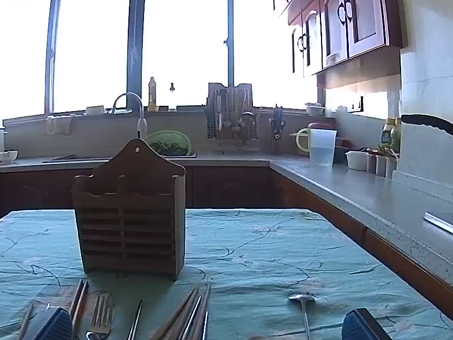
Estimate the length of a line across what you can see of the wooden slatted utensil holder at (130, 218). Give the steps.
Real size ≈ 18.2 cm
Edges: (127, 273), (130, 141)
Size in pixels = sqrt((130 - 127)^2 + (273 - 141)^2) = 132 px
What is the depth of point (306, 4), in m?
1.381
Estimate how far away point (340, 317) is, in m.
0.310
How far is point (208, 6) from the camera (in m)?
1.822
